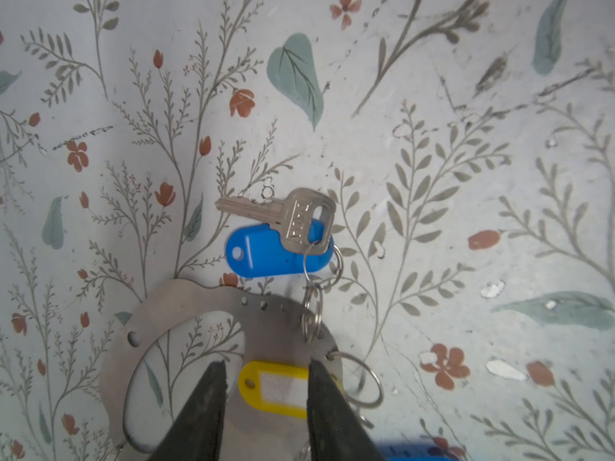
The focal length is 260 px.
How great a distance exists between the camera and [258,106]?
10.7 cm

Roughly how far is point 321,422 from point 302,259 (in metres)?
0.053

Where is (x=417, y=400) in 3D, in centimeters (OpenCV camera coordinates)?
(4.4, 6.5, 11.6)

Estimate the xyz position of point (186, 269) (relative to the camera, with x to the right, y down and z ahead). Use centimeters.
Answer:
(-6.2, 1.9, 12.4)

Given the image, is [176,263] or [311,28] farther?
[176,263]

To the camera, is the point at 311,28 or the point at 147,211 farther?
the point at 147,211

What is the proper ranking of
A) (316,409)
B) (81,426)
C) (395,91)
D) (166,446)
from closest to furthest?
(166,446)
(316,409)
(395,91)
(81,426)

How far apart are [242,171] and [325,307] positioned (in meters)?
0.067

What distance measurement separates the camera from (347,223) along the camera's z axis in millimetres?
109

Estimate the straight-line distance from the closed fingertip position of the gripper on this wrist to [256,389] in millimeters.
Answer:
39

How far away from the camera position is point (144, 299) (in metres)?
0.131

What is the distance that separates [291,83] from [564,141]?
92mm

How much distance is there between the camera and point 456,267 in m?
0.106

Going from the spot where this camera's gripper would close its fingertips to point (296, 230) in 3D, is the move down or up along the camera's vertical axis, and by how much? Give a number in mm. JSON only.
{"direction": "up", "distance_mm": 50}

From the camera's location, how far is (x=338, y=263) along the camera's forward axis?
0.112 m

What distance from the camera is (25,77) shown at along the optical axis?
122 millimetres

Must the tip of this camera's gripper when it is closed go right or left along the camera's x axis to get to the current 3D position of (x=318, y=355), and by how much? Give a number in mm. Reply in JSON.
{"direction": "right", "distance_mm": 21}

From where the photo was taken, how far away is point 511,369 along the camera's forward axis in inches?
4.28

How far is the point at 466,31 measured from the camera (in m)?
0.095

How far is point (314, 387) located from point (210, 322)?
68mm

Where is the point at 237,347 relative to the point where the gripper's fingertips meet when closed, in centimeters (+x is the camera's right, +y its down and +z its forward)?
(-1.9, 0.5, 3.3)

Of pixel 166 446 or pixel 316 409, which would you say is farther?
pixel 316 409

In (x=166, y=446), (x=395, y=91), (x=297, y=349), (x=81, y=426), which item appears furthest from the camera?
(x=81, y=426)

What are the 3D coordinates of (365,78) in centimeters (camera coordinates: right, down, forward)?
(2.1, -5.3, 10.1)

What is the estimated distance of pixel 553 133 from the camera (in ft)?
0.316

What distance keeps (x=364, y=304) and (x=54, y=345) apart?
19.8cm

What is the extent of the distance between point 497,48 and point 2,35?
0.242 meters
